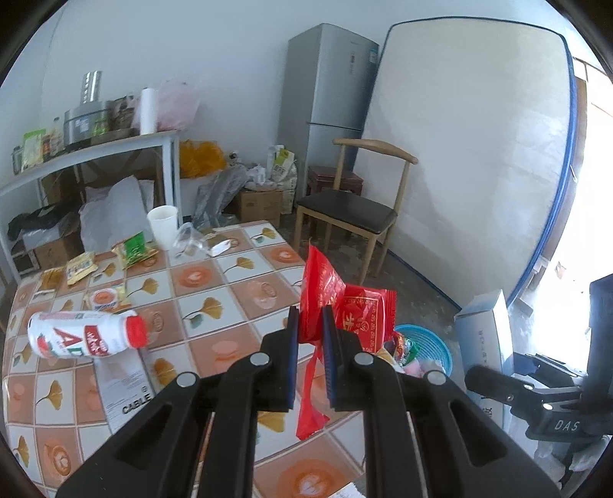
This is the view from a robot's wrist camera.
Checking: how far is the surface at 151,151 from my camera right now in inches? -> about 52.6 inches
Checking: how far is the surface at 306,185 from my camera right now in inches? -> about 67.2 inches
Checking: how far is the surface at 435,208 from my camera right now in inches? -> about 47.3 inches
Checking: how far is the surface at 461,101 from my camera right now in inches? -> about 34.9 inches
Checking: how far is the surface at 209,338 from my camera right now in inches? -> about 11.8 inches
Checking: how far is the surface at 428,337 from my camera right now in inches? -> about 27.5 inches
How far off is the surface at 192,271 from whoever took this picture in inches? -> about 16.6 inches
